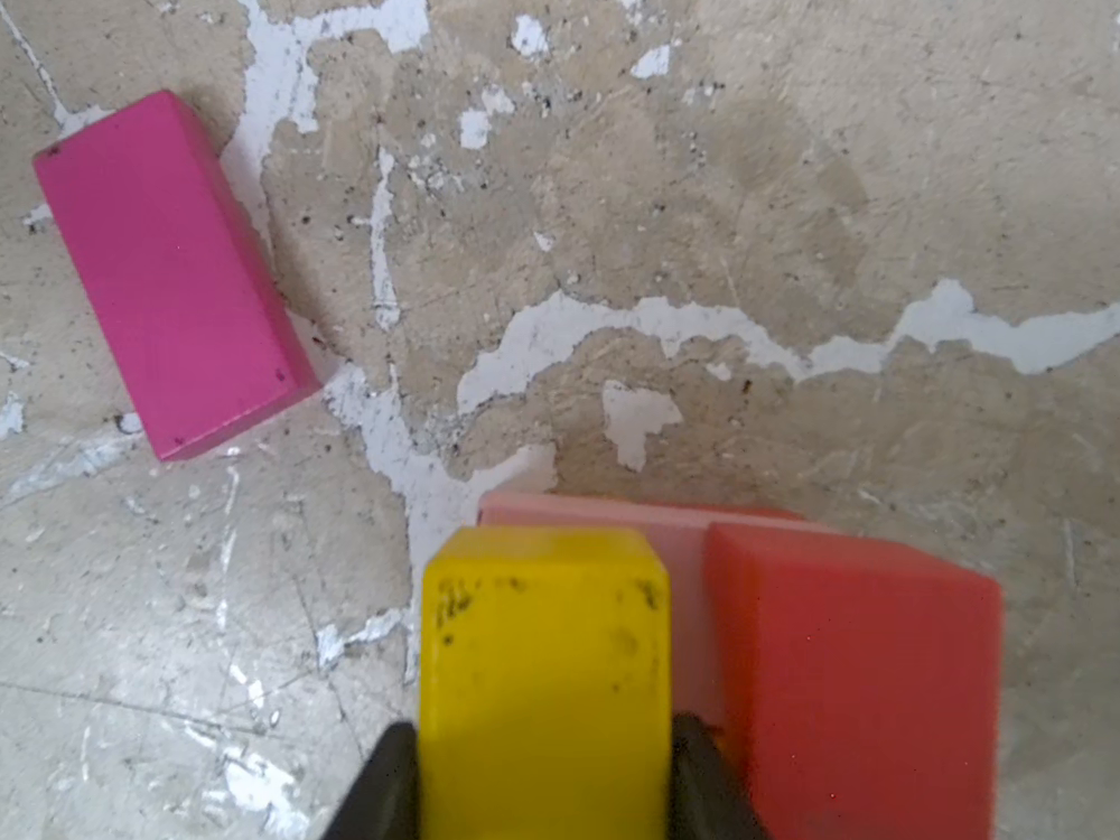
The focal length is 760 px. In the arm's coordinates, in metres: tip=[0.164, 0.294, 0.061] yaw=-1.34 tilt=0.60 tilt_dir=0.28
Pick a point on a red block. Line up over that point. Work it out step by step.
Red block: at (858, 712)
Going straight down, the gripper lands at: (527, 766)
Gap right in the image ~ 0.039 m
Gap up in the image ~ 0.007 m
Image right, in the arm's axes = (cos(yaw), sin(yaw)) = (cos(-1.34), sin(-1.34)) = (0.229, -0.973)
Image up, in the arm's axes = (-sin(yaw), cos(yaw)) = (0.973, 0.229)
Move = gap right * image right + gap up * image up = 0.039 * (0.229, -0.973) + 0.007 * (0.973, 0.229) = (0.016, -0.036) m
Target = tip + move = (0.164, 0.294) + (0.016, -0.036) = (0.180, 0.258) m
Length of the move = sqrt(0.016**2 + (-0.036)**2) = 0.039 m
Lined up to begin with (within 0.02 m)? 0.039 >= 0.02, so no
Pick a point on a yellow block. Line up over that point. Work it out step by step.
Yellow block: at (541, 653)
Going straight down, the gripper lands at: (527, 766)
Gap right in the image ~ 0.002 m
Gap up in the image ~ 0.015 m
Image right, in the arm's axes = (cos(yaw), sin(yaw)) = (cos(-1.34), sin(-1.34)) = (0.229, -0.973)
Image up, in the arm's axes = (-sin(yaw), cos(yaw)) = (0.973, 0.229)
Move = gap right * image right + gap up * image up = 0.002 * (0.229, -0.973) + 0.015 * (0.973, 0.229) = (0.015, 0.001) m
Target = tip + move = (0.164, 0.294) + (0.015, 0.001) = (0.179, 0.295) m
Length of the move = sqrt(0.015**2 + 0.001**2) = 0.015 m
Lined up to begin with (within 0.02 m)? 0.015 < 0.02, so yes
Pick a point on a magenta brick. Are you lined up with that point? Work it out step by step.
Magenta brick: at (171, 270)
Going straight down, the gripper lands at: (527, 766)
Gap right in the image ~ -0.067 m
Gap up in the image ~ 0.066 m
Image right, in the arm's axes = (cos(yaw), sin(yaw)) = (cos(-1.34), sin(-1.34)) = (0.229, -0.973)
Image up, in the arm's axes = (-sin(yaw), cos(yaw)) = (0.973, 0.229)
Move = gap right * image right + gap up * image up = -0.067 * (0.229, -0.973) + 0.066 * (0.973, 0.229) = (0.049, 0.080) m
Target = tip + move = (0.164, 0.294) + (0.049, 0.080) = (0.213, 0.374) m
Length of the move = sqrt(0.049**2 + 0.080**2) = 0.094 m
Lined up (within 0.02 m)? 0.094 >= 0.02, so no
